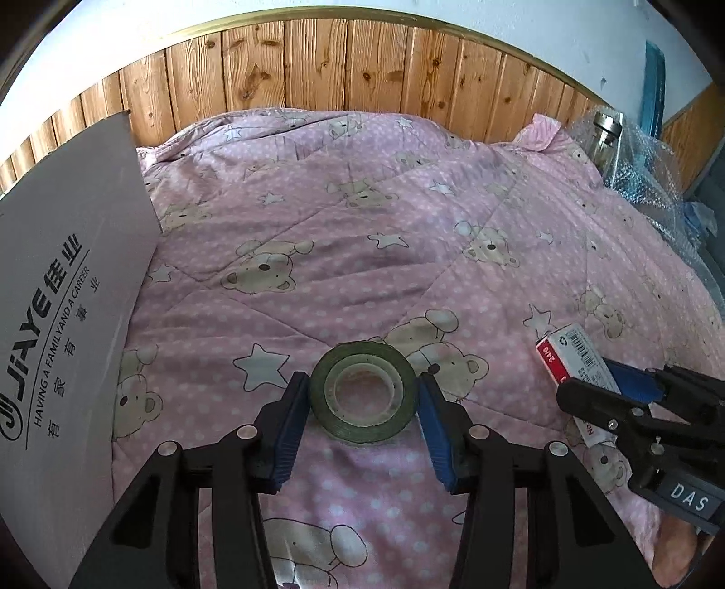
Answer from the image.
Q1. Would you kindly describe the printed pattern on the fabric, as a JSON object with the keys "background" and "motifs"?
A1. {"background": "pink with small pale dots", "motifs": ["cartoon bears", "stars"]}

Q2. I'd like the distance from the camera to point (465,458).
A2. From the lens, point (465,458) is about 2.8 in away.

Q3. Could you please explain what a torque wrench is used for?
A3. A torque wrench is used to tighten a nut or bolt to a specific torque.

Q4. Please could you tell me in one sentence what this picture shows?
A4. A black two-jawed gripper is positioned around a roll of green tape on a pink patterned quilt, with another gripper holding a small red and white box at the right.

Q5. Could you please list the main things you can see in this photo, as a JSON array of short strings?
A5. ["roll of green tape", "pink quilt", "small red and white box", "black gripper jaws", "grey panel with printed text", "wooden slats", "clear bubble wrap"]

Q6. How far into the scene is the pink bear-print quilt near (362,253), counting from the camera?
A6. The distance between the lens and the pink bear-print quilt near (362,253) is 7.6 in.

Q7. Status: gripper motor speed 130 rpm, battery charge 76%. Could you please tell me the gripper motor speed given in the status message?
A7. The gripper motor speed is 130 rpm.

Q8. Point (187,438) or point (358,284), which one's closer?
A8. Depth-wise, of point (358,284) and point (187,438), the nearer is point (187,438).

